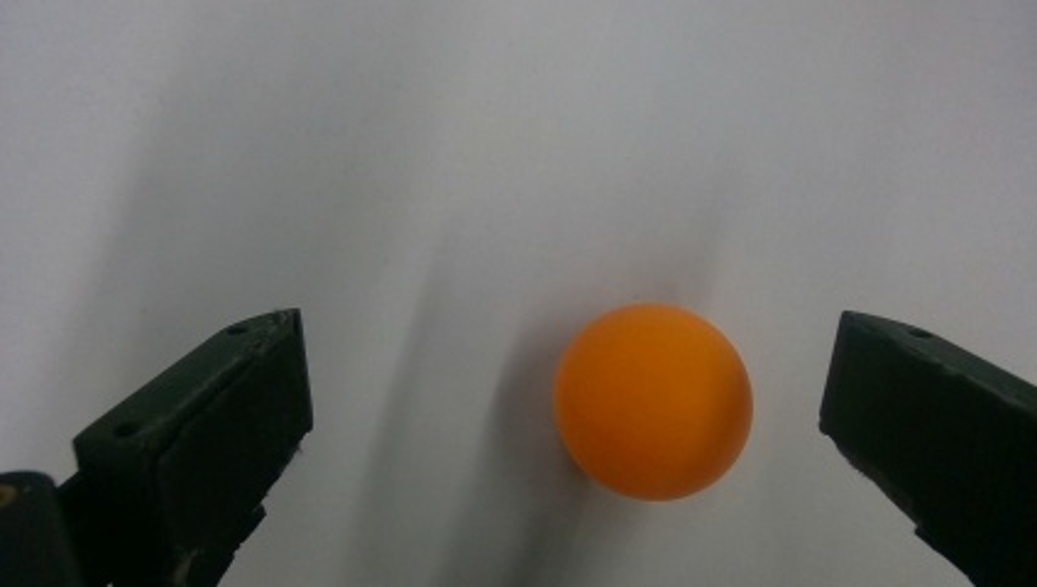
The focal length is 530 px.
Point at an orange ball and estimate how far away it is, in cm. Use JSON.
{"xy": [654, 397], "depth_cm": 9.9}
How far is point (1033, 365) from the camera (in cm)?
13.8
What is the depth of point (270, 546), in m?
0.13
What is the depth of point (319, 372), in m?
0.14
